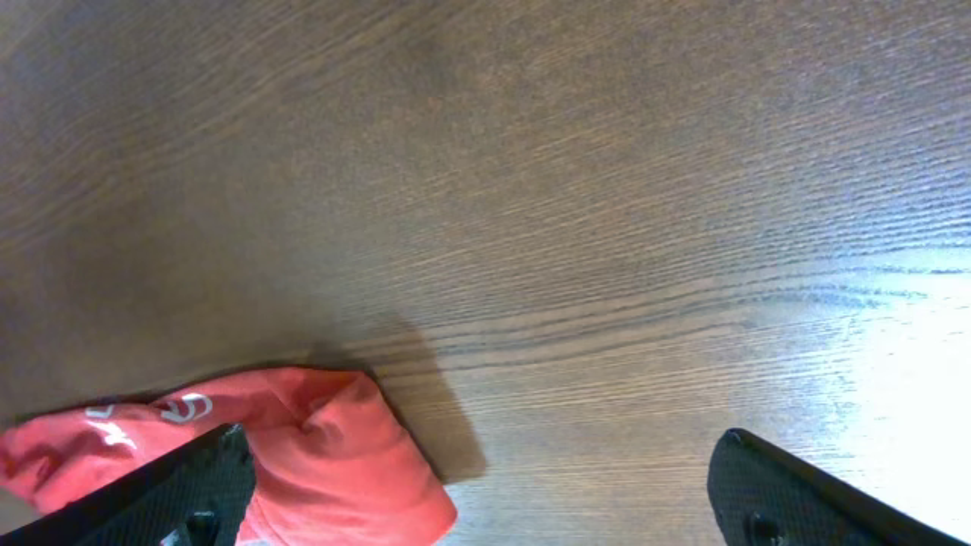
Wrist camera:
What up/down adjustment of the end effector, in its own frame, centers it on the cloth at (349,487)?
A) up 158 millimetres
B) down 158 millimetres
B
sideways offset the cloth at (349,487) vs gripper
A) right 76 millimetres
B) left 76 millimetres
B
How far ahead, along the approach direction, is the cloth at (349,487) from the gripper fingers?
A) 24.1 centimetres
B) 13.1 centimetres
B
